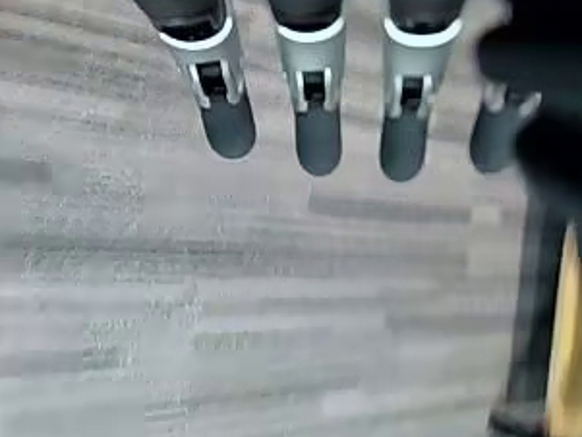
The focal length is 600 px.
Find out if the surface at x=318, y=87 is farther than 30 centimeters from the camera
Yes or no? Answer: No.
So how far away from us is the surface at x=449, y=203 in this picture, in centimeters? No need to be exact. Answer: 88 centimeters.
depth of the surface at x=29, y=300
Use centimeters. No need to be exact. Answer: 64 centimeters.
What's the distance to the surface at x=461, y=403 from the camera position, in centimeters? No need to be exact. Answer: 93 centimeters.
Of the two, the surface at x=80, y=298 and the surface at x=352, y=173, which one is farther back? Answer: The surface at x=352, y=173.
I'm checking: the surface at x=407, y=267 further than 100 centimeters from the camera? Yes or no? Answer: No.
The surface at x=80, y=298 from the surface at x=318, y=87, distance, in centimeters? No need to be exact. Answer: 56 centimeters.
